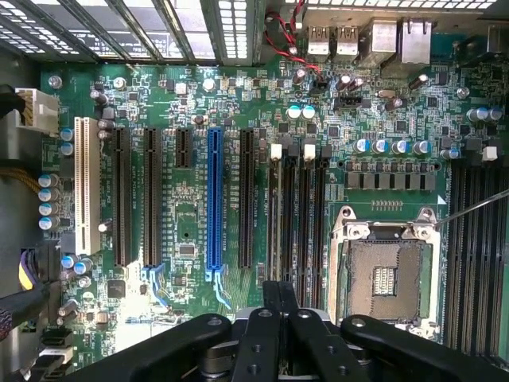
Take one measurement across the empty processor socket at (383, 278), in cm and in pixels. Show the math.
Physical size ≈ 4.9 cm
Endpoints: (350, 276), (420, 282)
Apparent size = √((420 - 350)² + (282 - 276)²) = 70 px
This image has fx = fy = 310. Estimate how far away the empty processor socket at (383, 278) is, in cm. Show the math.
Distance from the camera = focal length × physical size / apparent size = 310 × 4.9 / 70 = 21.7 cm
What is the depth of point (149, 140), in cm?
19.9
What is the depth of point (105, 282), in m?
0.211
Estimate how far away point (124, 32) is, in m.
0.164
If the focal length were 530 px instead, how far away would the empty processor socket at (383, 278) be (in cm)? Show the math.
Distance from the camera = focal length × physical size / apparent size = 530 × 4.9 / 70 = 37.1 cm
